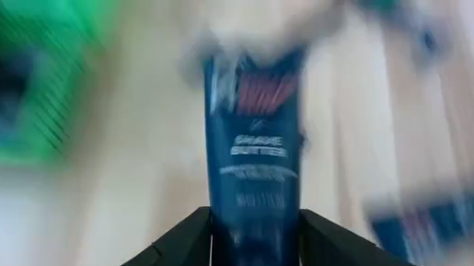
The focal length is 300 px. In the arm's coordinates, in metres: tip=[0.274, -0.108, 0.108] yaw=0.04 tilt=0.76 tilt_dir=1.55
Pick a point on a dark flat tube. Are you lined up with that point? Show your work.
Dark flat tube: pixel (254, 175)
Going straight down, the gripper lands at: (254, 220)
Gap right in the image ≈ -0.004 m
Gap up in the image ≈ 0.008 m
Image right, in the arm's axes = (cos(yaw), sin(yaw)) = (cos(0.04), sin(0.04)) = (0.999, 0.040)
Image up, in the arm's axes = (-sin(yaw), cos(yaw)) = (-0.040, 0.999)
Move = gap right · image right + gap up · image up = -0.004 · (0.999, 0.040) + 0.008 · (-0.040, 0.999) = (-0.004, 0.008) m
New position = tip + move = (0.274, -0.108) + (-0.004, 0.008) = (0.270, -0.100) m
Distance to move = √((-0.004)² + 0.008²) = 0.009 m
Lined up (within 0.02 m)? 0.009 < 0.02, so yes
